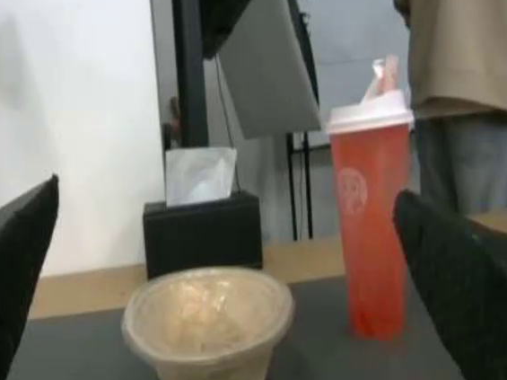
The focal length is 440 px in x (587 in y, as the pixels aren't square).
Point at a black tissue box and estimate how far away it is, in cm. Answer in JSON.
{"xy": [211, 234], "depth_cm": 72.5}
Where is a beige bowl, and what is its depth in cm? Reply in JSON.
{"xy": [208, 326], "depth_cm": 45.7}
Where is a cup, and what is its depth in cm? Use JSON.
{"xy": [370, 133], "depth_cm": 42.3}
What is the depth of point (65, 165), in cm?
86.8
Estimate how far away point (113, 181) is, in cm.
87.1
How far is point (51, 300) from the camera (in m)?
0.723
